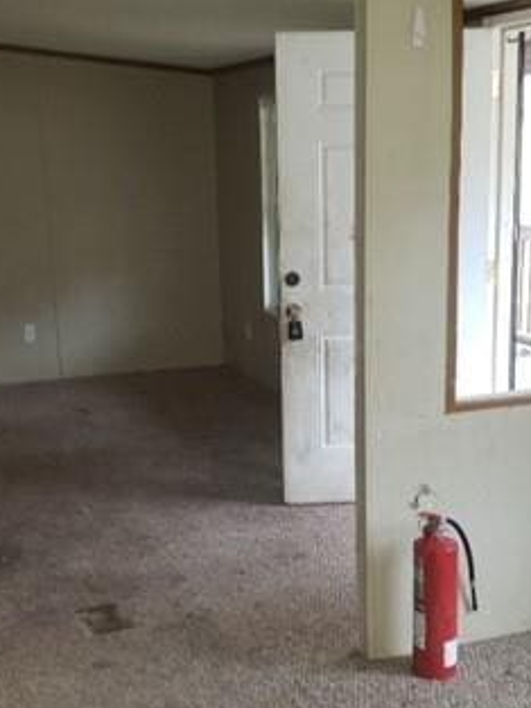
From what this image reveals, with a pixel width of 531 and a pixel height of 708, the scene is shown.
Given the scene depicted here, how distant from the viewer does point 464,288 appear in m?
4.60

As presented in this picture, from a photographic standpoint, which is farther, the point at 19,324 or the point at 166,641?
the point at 19,324

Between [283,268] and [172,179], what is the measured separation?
10.9 ft

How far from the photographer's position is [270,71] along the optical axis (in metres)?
6.71

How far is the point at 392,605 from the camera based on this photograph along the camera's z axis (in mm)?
3329

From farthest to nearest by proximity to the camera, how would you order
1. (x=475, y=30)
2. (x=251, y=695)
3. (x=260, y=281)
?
(x=260, y=281) → (x=475, y=30) → (x=251, y=695)

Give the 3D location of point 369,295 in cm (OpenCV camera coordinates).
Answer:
(29, -16, 316)

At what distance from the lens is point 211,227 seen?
7.95 meters

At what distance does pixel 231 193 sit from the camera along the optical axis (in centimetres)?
759

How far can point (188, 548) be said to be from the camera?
4.34 meters

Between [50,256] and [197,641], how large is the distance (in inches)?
178

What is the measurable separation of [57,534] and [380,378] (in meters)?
1.89

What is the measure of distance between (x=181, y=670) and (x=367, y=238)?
4.56ft

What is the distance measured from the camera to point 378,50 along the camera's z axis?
306 cm

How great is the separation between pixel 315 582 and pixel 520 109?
214cm

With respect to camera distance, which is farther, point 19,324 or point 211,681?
point 19,324

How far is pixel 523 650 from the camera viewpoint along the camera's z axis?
3.38 m

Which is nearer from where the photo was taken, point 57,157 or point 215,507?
point 215,507

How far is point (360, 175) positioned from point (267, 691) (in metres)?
1.48

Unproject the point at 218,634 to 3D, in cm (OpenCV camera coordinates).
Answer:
(-15, 91, 355)

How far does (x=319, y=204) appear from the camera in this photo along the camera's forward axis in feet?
15.4

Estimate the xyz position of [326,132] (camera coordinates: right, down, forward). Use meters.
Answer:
(0.25, -0.90, 4.62)

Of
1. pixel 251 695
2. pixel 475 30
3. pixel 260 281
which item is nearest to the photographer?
pixel 251 695
